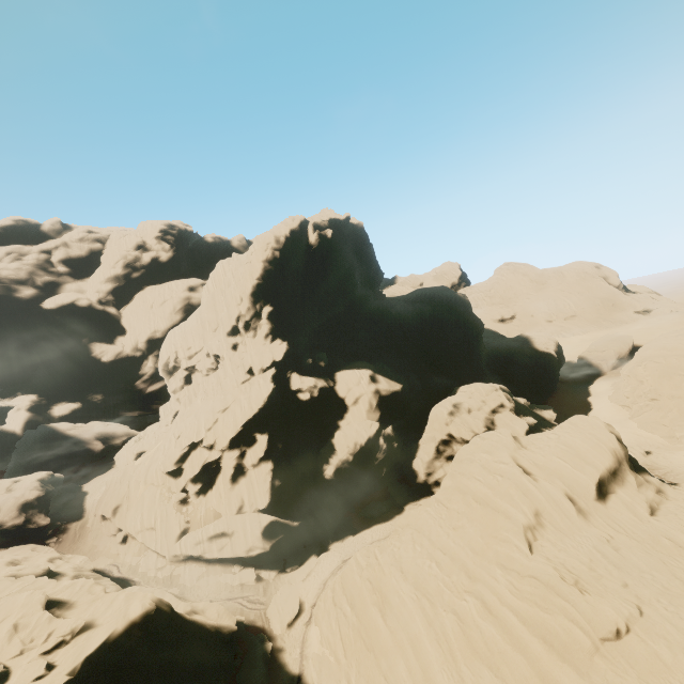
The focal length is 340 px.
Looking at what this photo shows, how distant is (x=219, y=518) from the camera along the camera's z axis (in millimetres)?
41062

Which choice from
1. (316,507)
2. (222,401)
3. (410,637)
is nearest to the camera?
(410,637)

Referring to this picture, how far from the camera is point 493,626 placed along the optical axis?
1780 centimetres

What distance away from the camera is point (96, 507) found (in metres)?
47.4

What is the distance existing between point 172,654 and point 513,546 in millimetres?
23170

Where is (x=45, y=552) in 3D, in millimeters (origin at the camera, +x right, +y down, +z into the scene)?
(-33062, 23411, 38125)

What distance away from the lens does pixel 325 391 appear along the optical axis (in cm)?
4834

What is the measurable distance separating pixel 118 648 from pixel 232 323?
39098mm

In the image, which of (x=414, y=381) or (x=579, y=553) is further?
(x=414, y=381)

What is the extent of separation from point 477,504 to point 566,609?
8.64 m

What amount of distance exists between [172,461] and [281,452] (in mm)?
15581

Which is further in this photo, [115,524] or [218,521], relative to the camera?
[115,524]

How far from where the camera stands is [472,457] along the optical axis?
28344 millimetres

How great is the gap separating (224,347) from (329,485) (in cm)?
2743

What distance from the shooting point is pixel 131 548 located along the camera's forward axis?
42.6 meters

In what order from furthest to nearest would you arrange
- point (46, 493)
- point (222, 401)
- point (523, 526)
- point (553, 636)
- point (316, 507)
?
point (46, 493) → point (222, 401) → point (316, 507) → point (523, 526) → point (553, 636)

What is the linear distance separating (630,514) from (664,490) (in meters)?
5.56

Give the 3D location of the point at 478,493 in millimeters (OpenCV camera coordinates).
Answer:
(10079, 11186, 25297)

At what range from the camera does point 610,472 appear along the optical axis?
81.1ft

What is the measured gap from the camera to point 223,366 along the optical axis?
55594 millimetres

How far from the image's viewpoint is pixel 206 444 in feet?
145

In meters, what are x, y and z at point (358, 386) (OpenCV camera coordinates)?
(2.36, 6.32, 48.72)

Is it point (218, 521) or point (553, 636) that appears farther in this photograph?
point (218, 521)
